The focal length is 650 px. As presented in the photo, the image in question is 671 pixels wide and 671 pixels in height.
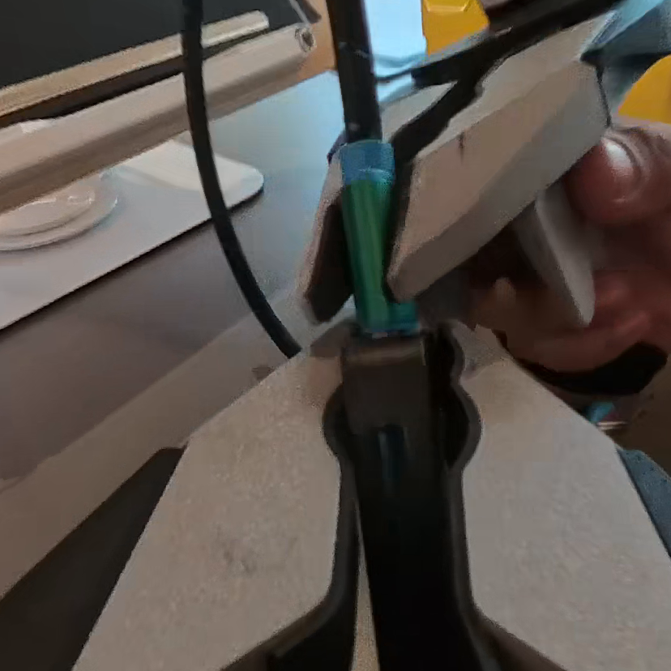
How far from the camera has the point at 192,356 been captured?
11.65 inches

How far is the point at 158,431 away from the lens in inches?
10.25

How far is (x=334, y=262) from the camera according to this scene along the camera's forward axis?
4.71 inches

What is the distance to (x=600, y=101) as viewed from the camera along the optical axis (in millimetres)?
130

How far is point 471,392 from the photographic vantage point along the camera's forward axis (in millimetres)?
105

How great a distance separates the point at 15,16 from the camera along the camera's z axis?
272mm
